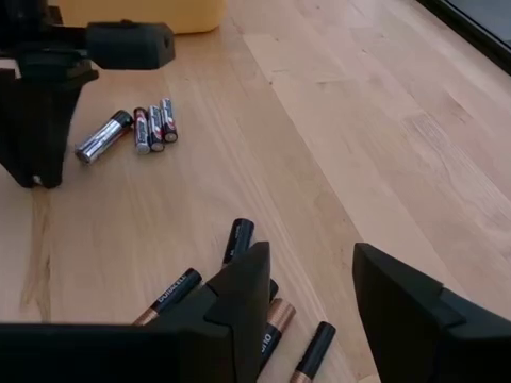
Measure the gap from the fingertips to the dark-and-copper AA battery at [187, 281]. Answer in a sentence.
Measured at the fingertips, my distance to the dark-and-copper AA battery at [187, 281] is 10.5 centimetres.

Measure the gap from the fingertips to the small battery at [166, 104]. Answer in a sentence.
Measured at the fingertips, my distance to the small battery at [166, 104] is 21.5 centimetres.

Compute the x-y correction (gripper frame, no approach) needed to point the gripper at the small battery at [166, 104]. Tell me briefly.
You'd move 10.2 centimetres left and 2.6 centimetres up.

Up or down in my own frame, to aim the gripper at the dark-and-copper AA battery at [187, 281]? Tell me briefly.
It's down.

